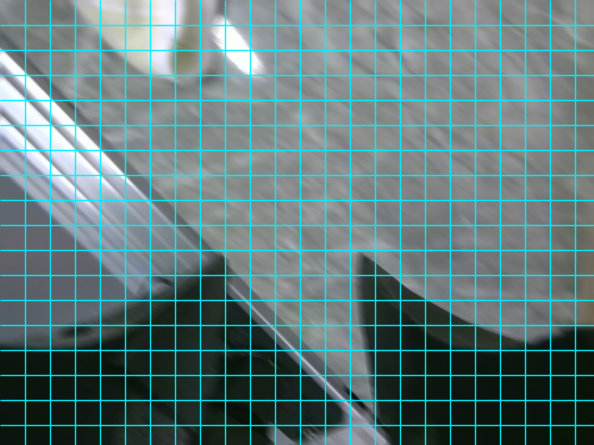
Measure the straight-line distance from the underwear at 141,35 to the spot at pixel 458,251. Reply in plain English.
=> The distance is about 0.255 meters.
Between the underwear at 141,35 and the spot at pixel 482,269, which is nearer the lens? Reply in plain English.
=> The underwear at 141,35, I think.
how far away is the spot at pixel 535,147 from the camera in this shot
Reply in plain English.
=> About 0.230 meters from the camera.
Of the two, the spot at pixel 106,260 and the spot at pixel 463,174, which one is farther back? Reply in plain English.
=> The more distant is the spot at pixel 106,260.
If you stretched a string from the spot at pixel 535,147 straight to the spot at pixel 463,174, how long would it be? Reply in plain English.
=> roughly 0.045 meters
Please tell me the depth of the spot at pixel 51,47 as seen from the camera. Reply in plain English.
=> I'd say 0.261 meters.
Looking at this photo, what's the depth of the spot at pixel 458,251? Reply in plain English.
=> Estimated at 0.268 meters.
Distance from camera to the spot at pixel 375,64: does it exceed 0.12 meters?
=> yes
